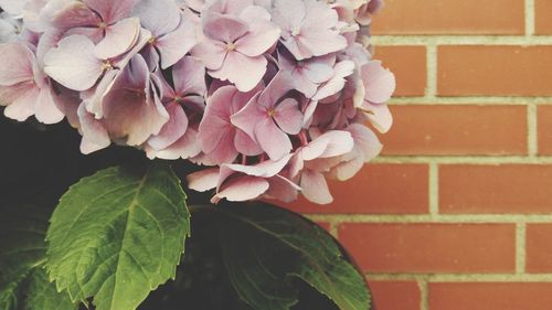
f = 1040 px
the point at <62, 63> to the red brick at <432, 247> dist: 614 mm
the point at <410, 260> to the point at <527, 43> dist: 266 mm
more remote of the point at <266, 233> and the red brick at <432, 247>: the red brick at <432, 247>
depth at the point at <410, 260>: 1129 mm
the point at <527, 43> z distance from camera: 1110 mm
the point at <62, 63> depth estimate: 616 mm
